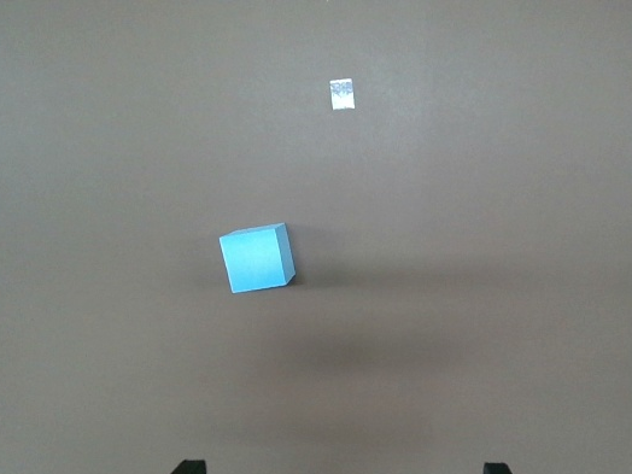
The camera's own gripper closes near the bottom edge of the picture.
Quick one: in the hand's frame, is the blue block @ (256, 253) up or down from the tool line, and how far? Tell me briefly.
Target offset 7.6 cm up.

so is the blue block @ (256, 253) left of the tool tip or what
yes

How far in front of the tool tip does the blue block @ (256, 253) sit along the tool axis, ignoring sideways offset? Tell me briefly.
About 33.2 cm.

